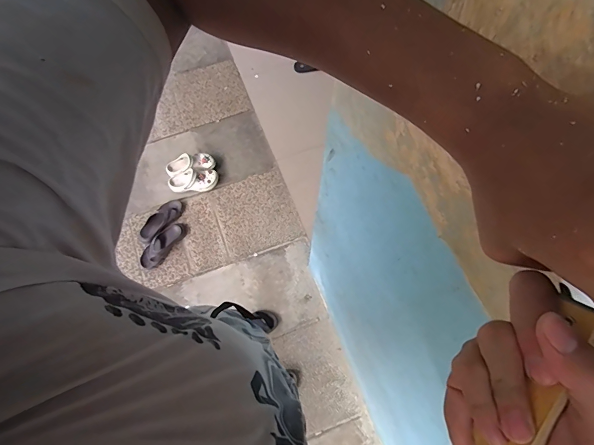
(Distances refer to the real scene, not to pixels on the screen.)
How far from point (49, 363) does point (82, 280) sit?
0.05m

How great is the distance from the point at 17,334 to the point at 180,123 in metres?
2.08

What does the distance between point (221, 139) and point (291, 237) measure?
0.74 meters

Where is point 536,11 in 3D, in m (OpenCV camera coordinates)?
(0.145, -0.128, 0.213)

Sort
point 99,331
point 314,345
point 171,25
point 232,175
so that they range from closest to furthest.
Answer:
1. point 99,331
2. point 171,25
3. point 314,345
4. point 232,175

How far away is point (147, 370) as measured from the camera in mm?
205

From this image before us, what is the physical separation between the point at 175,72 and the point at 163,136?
17.75 inches

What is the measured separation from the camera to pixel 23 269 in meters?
0.17

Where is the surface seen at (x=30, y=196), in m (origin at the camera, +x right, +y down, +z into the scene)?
(-0.132, -0.013, 0.175)

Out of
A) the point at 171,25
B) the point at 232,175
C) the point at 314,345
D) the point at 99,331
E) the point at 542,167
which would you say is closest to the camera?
the point at 542,167

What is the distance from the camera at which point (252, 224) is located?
1.82 meters

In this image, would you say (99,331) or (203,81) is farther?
(203,81)

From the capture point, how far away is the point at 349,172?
64.4 centimetres

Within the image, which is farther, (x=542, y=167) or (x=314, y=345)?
(x=314, y=345)

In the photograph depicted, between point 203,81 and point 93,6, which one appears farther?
point 203,81

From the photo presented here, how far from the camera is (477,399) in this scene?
18.3 cm

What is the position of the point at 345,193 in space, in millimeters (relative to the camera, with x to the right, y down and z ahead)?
(97, -59, 712)

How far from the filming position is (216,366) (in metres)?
0.25

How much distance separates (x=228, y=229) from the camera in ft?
5.91

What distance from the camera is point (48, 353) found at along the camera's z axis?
170 millimetres

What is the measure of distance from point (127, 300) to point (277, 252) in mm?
1538

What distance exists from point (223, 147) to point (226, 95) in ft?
1.05

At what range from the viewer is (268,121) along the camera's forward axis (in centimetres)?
214.4
